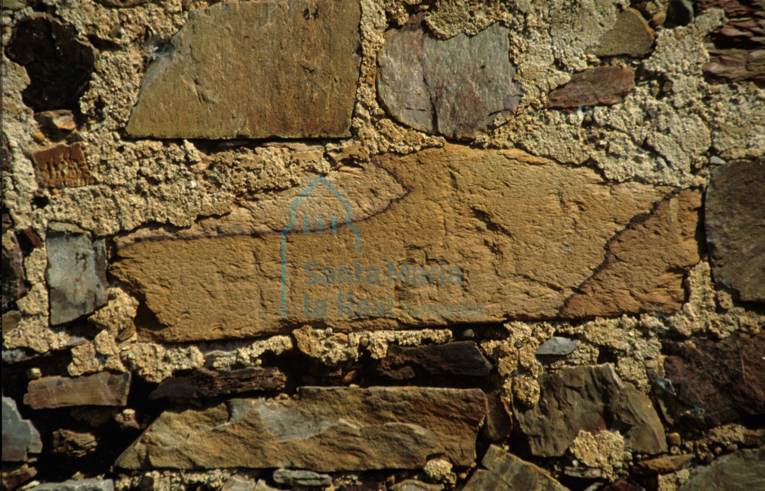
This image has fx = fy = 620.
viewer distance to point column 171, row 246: 63.0 centimetres.
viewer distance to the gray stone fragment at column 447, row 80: 63.1 centimetres.
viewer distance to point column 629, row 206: 63.5 centimetres.
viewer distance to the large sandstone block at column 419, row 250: 64.0 centimetres.
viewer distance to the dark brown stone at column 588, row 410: 64.6 centimetres.
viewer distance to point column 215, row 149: 63.1 centimetres.
